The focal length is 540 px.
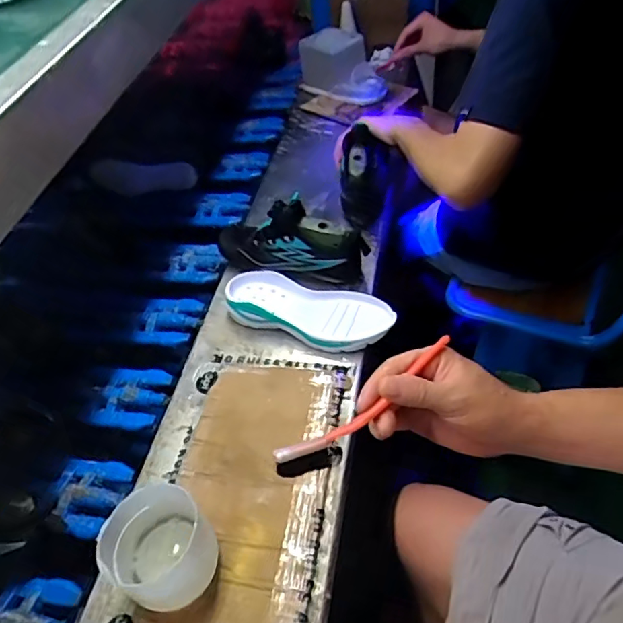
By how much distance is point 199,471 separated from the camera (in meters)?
0.609

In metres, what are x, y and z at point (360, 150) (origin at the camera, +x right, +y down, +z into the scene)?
(0.076, -0.252, 0.844)

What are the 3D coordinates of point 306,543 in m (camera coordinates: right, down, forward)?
(-0.005, 0.234, 0.544)

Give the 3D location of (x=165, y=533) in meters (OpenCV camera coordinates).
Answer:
(-0.148, 0.225, 0.546)

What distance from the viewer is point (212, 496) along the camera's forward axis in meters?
0.587

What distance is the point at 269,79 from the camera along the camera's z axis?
132.1cm

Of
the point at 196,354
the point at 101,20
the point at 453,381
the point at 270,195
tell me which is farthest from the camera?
the point at 270,195

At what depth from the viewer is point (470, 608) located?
594 mm

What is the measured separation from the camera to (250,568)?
1.766 feet

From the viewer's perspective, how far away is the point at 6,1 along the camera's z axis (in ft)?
2.033

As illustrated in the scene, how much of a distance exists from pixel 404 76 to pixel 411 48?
88mm

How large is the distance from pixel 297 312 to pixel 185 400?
0.187 metres

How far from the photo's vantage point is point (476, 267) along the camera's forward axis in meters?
0.995

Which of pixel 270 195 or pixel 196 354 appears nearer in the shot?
pixel 196 354

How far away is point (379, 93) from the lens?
3.594ft

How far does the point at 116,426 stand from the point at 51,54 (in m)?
0.444

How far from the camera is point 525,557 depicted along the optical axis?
582mm

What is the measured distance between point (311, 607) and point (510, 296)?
0.721m

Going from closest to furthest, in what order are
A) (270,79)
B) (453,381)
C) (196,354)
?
(453,381) < (196,354) < (270,79)

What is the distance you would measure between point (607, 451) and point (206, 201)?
31.08 inches

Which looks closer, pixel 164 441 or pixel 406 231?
pixel 164 441

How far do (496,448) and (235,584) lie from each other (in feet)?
0.951

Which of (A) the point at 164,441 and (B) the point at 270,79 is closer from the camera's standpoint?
(A) the point at 164,441
